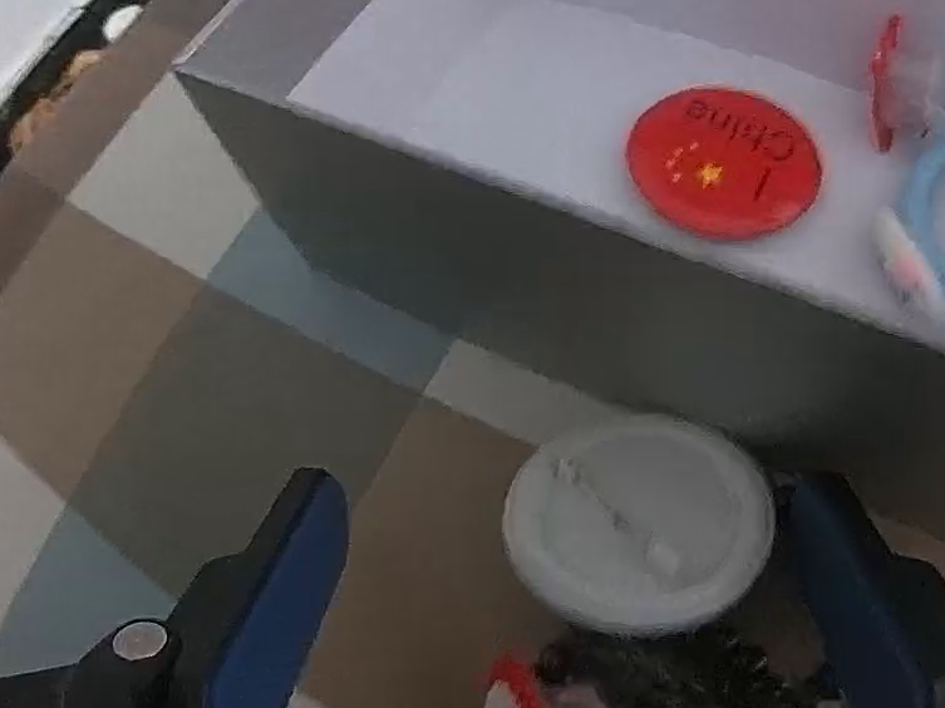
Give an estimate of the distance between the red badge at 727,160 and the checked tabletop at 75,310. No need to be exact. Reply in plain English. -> The distance of the red badge at 727,160 from the checked tabletop at 75,310 is about 16 cm.
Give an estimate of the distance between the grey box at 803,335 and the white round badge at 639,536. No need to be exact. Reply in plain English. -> The distance of the grey box at 803,335 from the white round badge at 639,536 is about 5 cm.
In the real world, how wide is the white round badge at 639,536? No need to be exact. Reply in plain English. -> The true width of the white round badge at 639,536 is 4 cm.
